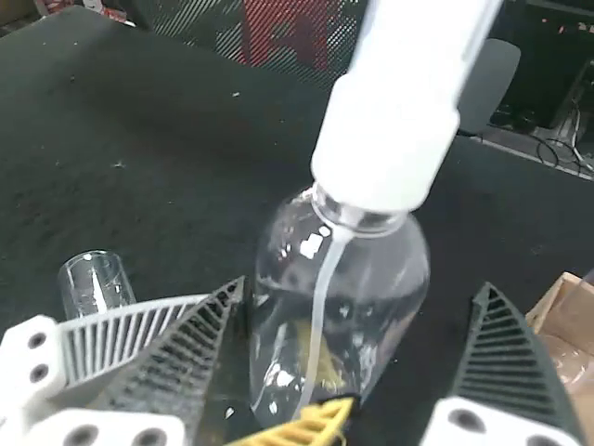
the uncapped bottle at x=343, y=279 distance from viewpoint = 0.11 m
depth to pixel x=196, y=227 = 0.33 m
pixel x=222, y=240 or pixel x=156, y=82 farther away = Pixel x=156, y=82
